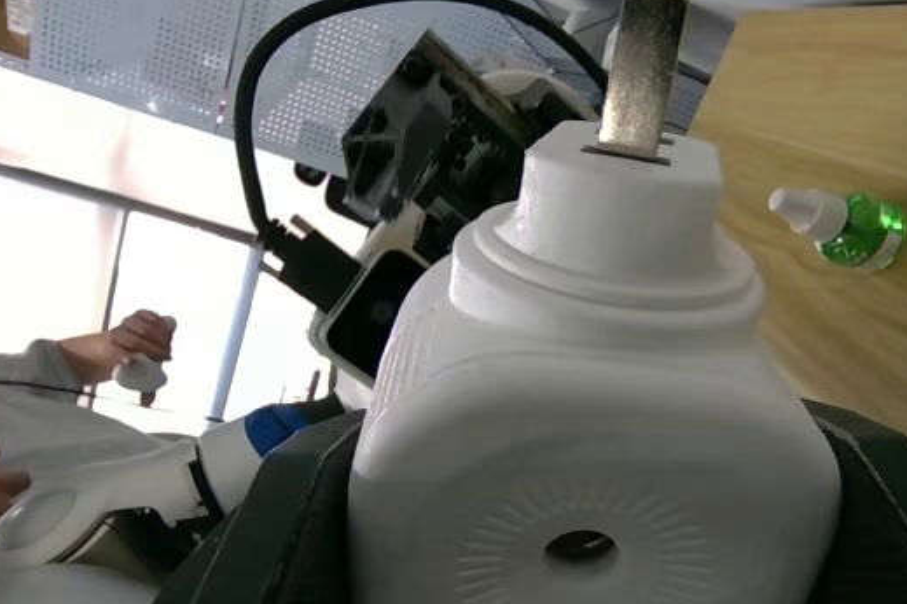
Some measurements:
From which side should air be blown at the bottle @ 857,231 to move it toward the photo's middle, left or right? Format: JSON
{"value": "right"}
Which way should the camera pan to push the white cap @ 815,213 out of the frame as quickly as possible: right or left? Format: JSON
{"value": "left"}
